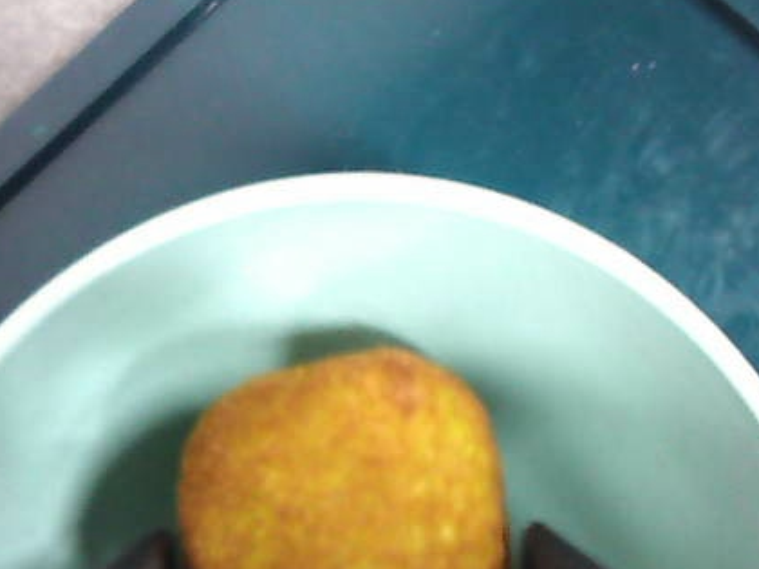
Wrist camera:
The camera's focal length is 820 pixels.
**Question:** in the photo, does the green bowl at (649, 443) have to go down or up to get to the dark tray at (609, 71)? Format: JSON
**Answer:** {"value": "up"}

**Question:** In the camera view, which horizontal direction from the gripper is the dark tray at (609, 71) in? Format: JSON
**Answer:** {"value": "right"}

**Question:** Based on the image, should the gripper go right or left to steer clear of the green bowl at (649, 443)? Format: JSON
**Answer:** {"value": "left"}

